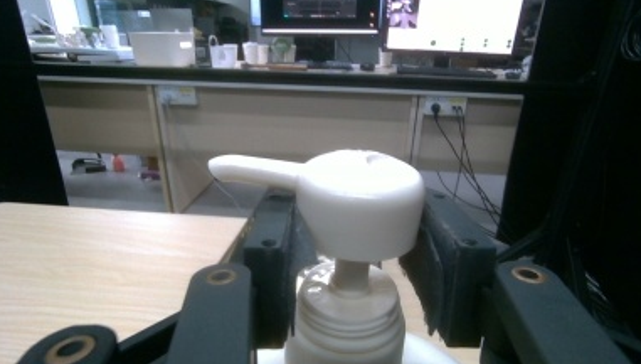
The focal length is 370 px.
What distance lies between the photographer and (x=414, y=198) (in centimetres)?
8.5

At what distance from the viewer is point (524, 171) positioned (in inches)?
50.40

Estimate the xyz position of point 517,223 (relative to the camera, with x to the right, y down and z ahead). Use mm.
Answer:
(743, 156, 1369)

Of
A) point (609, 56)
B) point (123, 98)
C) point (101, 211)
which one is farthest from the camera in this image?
point (123, 98)

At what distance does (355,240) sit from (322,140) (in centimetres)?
165.8

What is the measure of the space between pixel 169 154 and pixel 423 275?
190.6cm

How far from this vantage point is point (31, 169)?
1.33 m

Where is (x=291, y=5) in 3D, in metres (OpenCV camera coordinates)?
(-0.143, -0.885, 1.856)

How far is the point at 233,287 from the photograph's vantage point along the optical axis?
66 mm

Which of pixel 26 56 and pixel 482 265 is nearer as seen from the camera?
pixel 482 265

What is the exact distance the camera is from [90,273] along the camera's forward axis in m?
0.46

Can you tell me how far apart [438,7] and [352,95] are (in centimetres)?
59.0

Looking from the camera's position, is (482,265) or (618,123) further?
(618,123)

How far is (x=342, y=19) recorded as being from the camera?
1.86m

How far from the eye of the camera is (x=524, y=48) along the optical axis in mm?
1710

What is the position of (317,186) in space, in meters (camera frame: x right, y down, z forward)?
(-0.001, 0.001, 0.085)

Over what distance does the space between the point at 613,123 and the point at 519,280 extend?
1.30 metres

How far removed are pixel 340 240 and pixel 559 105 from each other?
4.358ft

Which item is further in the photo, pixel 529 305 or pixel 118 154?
pixel 118 154

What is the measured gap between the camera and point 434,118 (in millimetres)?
1617

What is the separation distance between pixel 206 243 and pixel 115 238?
0.453 feet

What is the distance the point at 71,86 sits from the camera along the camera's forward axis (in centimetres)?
172.5

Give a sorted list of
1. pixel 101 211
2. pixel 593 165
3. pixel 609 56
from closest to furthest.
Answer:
pixel 101 211 < pixel 609 56 < pixel 593 165
